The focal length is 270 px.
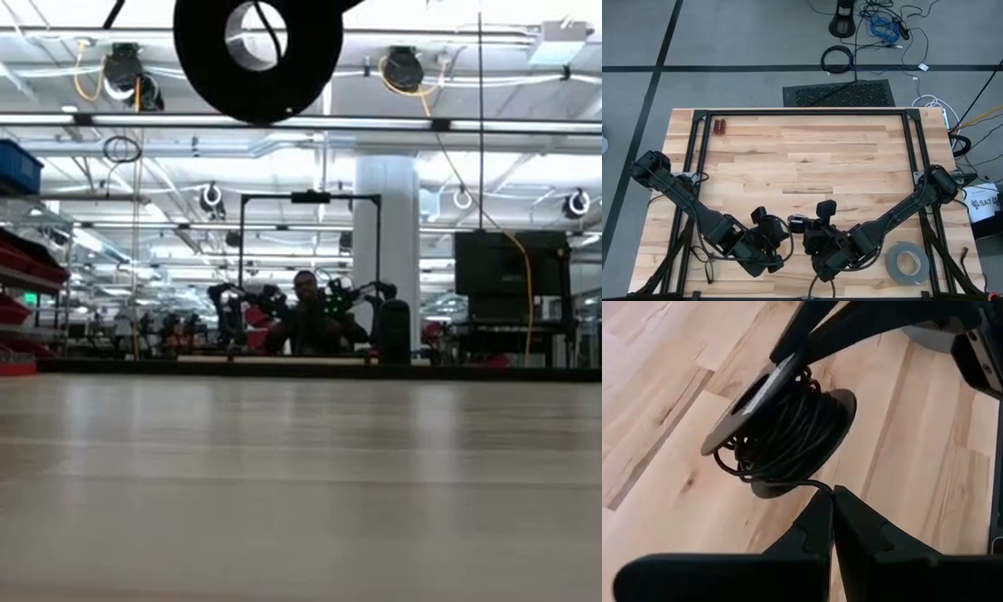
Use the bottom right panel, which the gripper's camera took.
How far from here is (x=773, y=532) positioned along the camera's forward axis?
0.278 m

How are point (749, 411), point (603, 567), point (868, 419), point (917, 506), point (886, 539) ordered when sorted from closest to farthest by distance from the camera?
1. point (886, 539)
2. point (749, 411)
3. point (603, 567)
4. point (917, 506)
5. point (868, 419)

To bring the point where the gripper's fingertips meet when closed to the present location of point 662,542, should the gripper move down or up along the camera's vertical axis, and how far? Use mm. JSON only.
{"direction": "down", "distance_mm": 69}

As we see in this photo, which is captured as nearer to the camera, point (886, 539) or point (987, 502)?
point (886, 539)

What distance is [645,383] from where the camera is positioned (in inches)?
13.48

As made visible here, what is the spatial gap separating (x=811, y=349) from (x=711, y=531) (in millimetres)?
223

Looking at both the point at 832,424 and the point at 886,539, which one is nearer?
the point at 886,539

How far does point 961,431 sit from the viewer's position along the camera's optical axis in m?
0.347

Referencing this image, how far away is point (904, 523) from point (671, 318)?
0.418m

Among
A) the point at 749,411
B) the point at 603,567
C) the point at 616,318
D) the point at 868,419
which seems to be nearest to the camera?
the point at 749,411

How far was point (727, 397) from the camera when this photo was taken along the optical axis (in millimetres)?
343

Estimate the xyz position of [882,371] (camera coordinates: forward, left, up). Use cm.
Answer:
(38.1, -11.3, 11.3)

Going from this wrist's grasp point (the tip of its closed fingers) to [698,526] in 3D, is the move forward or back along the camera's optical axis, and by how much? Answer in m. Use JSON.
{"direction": "forward", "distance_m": 0.165}

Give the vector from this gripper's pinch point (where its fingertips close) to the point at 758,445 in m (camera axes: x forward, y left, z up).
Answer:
(0.006, 0.029, 0.023)

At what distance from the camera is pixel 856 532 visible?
2.70 inches

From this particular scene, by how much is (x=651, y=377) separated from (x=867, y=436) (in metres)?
0.284

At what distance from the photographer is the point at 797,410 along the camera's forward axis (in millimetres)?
116

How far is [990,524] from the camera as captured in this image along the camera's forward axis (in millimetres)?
295

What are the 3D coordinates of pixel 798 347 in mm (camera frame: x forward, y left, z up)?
(117, 2, 45)

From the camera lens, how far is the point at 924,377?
15.11 inches

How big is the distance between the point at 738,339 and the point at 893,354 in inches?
8.88

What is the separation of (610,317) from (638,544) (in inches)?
12.92

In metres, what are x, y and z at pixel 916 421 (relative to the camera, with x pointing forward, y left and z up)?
(0.350, -0.148, 0.040)

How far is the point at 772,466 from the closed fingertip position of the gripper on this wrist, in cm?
2.8

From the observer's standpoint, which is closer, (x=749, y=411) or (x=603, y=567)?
(x=749, y=411)

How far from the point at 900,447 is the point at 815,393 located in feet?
0.780

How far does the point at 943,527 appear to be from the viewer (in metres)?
0.293
